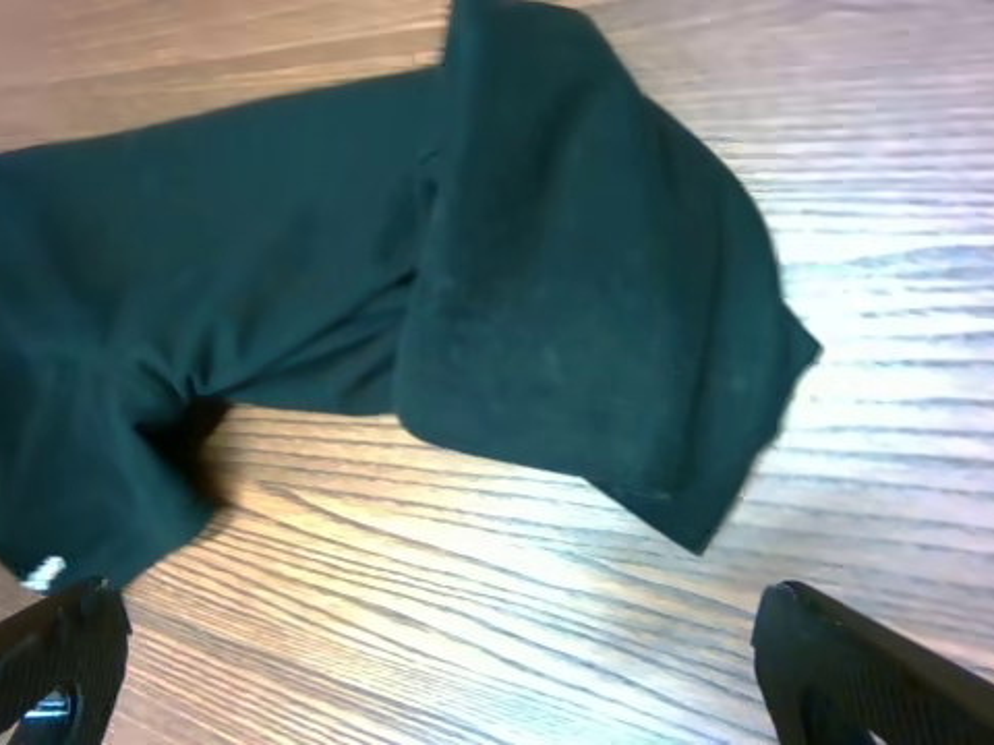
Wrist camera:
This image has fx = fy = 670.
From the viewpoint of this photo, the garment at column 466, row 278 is 24.0 cm away.
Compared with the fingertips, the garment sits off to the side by 0.9 cm to the right.
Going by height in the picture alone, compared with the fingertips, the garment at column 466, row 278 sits higher.
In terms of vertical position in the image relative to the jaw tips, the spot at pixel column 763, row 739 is further down.
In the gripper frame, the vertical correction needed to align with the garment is 0.1 cm up.
